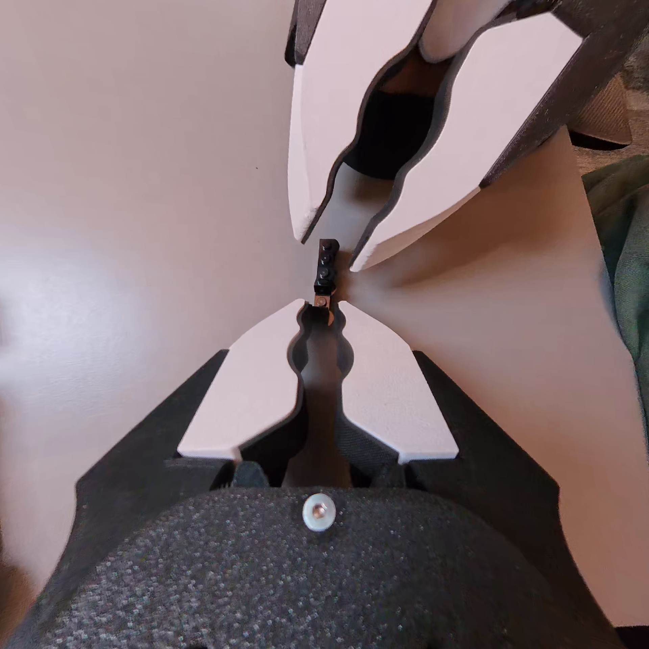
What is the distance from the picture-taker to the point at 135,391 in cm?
13.0

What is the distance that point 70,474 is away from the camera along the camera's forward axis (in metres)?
0.120

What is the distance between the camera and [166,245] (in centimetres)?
14.2

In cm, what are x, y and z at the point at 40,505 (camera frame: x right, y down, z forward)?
(-12.1, 7.8, 11.6)

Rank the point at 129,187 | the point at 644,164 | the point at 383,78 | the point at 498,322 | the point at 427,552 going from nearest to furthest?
the point at 427,552 < the point at 383,78 < the point at 129,187 < the point at 498,322 < the point at 644,164

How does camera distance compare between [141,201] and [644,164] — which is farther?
[644,164]

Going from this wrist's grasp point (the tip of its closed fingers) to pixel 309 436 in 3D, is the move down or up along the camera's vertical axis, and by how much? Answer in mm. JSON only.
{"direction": "down", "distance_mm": 67}

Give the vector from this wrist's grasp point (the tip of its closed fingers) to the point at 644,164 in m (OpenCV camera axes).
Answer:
(0.264, -0.122, 0.080)

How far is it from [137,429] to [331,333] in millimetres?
101

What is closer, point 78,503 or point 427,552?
point 427,552

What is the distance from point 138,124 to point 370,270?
15.1 centimetres

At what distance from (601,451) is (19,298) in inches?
13.15

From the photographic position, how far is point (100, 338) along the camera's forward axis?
130 millimetres

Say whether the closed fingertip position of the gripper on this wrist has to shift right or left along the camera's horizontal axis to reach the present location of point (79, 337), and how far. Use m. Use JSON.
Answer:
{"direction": "left", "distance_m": 0.114}

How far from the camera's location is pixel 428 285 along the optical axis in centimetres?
16.8

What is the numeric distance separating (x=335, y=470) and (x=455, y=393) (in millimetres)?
90

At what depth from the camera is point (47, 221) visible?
13.3cm

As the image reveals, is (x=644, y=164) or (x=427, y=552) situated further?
(x=644, y=164)

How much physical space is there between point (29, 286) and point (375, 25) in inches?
6.86

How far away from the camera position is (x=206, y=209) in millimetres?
149

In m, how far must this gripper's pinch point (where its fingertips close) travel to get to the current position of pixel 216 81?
0.148

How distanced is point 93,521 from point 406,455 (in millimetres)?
63

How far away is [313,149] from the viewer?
0.309 feet

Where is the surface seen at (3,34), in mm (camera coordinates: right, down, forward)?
(-166, -150, 141)

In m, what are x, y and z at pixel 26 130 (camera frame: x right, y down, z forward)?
(-0.150, -0.097, 0.137)

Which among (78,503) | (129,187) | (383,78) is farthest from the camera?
(129,187)

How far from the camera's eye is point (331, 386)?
0.484ft
